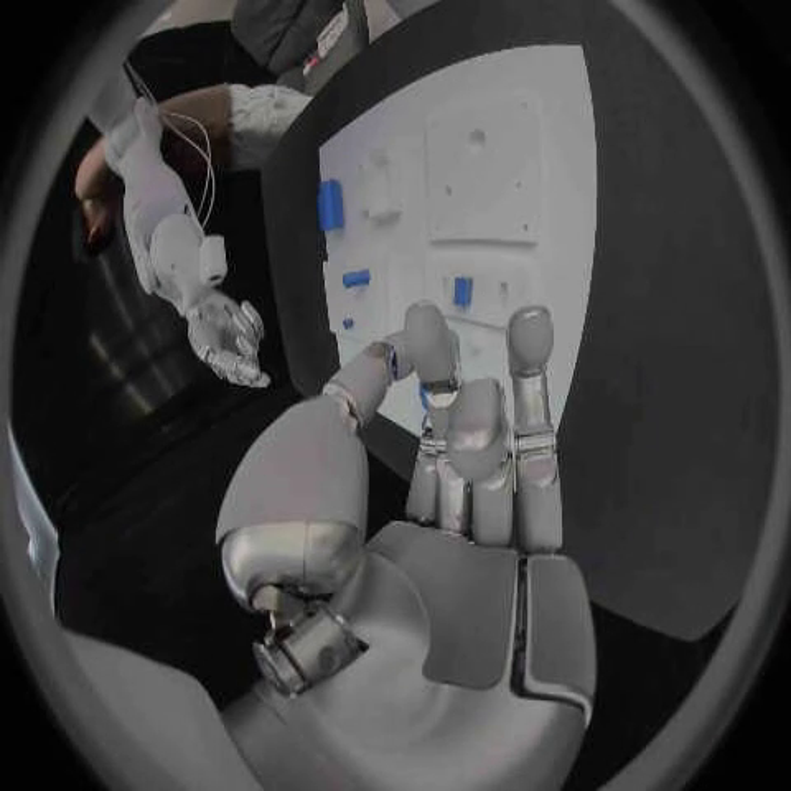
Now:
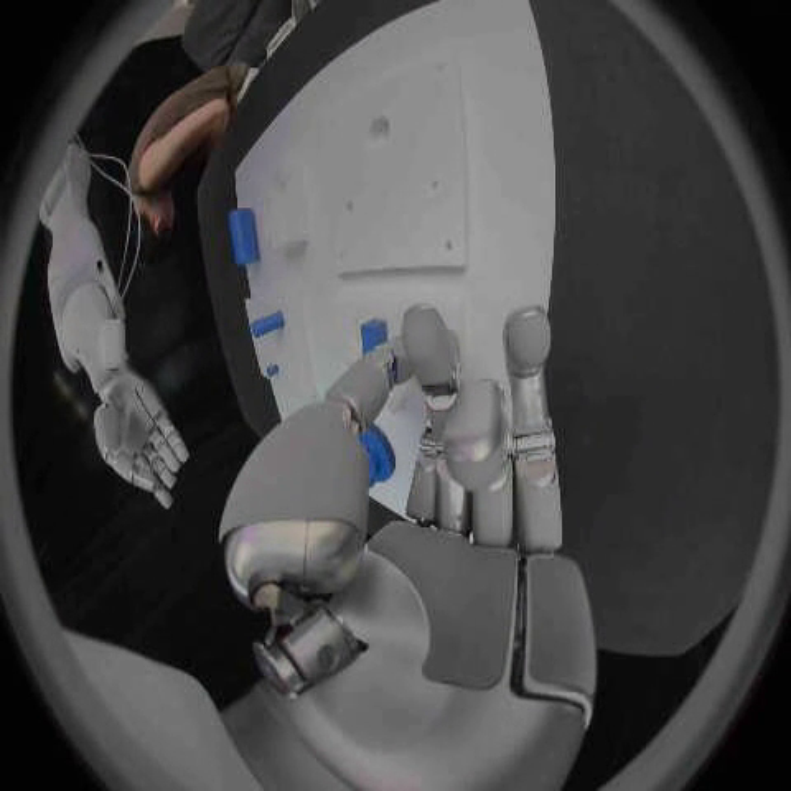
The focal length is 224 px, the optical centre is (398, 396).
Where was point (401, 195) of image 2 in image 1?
[491, 187]
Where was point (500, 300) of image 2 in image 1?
[559, 271]
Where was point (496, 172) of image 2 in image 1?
[560, 182]
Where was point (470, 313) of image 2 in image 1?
[538, 278]
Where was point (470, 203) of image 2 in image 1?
[541, 201]
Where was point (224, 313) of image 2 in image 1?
[288, 278]
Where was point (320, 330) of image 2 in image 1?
[407, 286]
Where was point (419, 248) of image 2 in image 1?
[503, 227]
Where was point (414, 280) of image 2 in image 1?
[497, 251]
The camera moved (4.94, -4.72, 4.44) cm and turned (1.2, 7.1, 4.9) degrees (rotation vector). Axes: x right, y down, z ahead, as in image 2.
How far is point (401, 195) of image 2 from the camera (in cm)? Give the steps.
Match in image 1: (491, 187)
Lens distortion: too large to triangulate
Depth ≈ 12.6 cm
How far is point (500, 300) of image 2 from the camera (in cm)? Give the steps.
Match in image 1: (559, 271)
Lens distortion: too large to triangulate
Depth ≈ 12.5 cm
